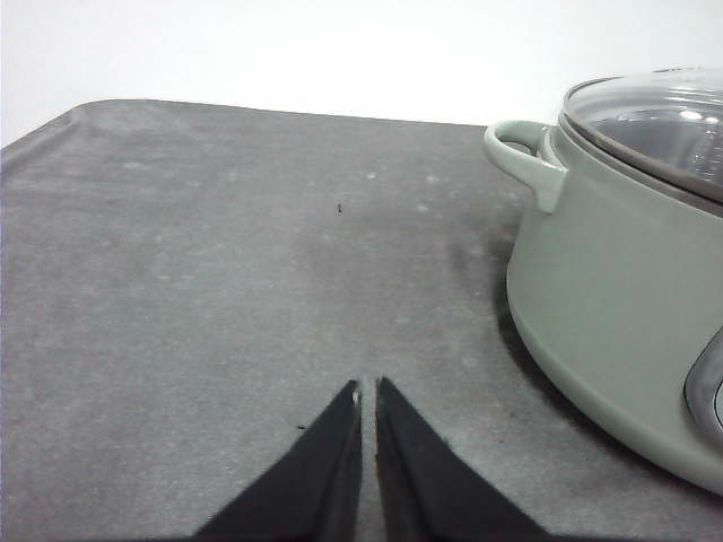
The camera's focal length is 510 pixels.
<question>The steamer near (621, 293) or the spot at pixel (127, 96): which one is farther away from the camera? Reply in plain English.</question>
<answer>The spot at pixel (127, 96) is the farther one.</answer>
<question>Guess how far the spot at pixel (320, 219) is from the lens. Report lengths in m. Reply in plain English.</question>
<answer>I'd say 0.454 metres.</answer>
<question>please estimate depth for the spot at pixel (271, 19)
Report lengths in m. Reply in plain English.</question>
<answer>The spot at pixel (271, 19) sits about 0.657 metres away.</answer>
